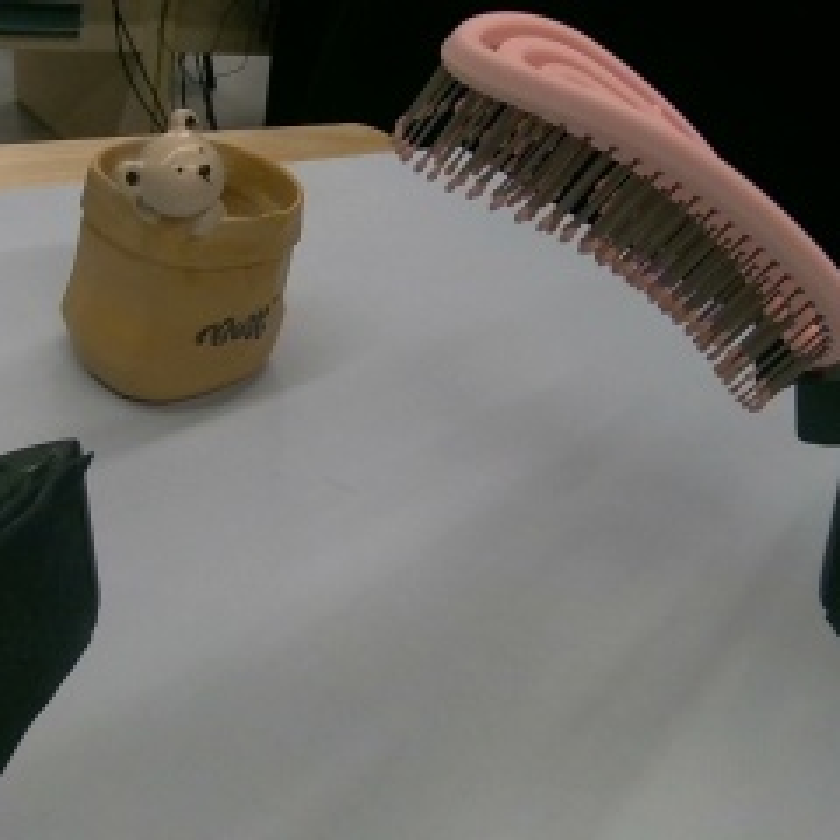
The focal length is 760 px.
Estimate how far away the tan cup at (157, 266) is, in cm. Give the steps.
Real span ≈ 7.4 cm
Opposite edges: (79, 252), (282, 289)
Span in the image = √((282 − 79)² + (289 − 252)²) = 206 px
Distance from the camera = focal length × real span / span in the image = 760 × 7.4 / 206 = 27.3 cm
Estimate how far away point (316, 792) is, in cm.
19.6
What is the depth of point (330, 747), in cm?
20.6
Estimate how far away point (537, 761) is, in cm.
21.9
